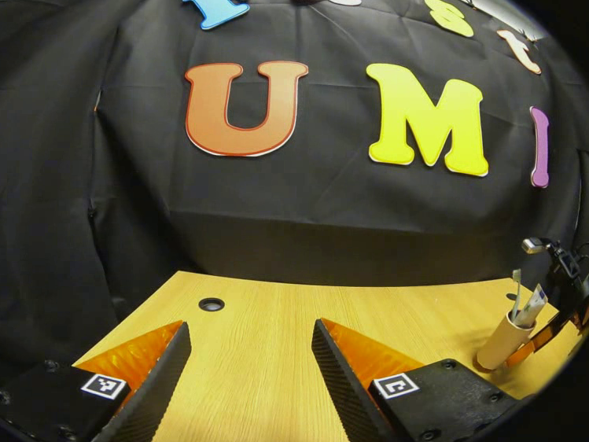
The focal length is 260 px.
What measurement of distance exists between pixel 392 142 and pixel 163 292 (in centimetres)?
66.6

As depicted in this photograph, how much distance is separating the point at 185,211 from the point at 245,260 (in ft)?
0.662

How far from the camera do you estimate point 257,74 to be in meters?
0.523

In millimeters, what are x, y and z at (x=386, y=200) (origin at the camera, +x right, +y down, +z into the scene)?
(222, -53, 568)

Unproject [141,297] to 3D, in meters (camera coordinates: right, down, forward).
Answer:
(-0.448, 0.267, 0.612)

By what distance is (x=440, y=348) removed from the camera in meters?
0.359

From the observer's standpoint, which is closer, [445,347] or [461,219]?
[445,347]

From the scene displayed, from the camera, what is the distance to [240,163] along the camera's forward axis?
0.550 meters

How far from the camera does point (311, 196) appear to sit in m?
0.565

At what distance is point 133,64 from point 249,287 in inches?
30.41

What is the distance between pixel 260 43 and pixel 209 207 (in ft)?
1.737

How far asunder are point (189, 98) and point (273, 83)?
22.0 cm

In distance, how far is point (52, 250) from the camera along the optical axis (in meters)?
0.395

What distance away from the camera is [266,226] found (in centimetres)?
57.1

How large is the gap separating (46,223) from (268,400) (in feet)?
2.098

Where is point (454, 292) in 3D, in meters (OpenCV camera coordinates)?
(0.466, 0.228, 0.581)

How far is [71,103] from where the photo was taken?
37.5 centimetres

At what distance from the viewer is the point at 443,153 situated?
54.0 cm

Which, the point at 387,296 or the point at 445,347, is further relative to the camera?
the point at 387,296

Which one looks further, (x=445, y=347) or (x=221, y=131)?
(x=221, y=131)

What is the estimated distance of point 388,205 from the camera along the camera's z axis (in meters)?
0.569
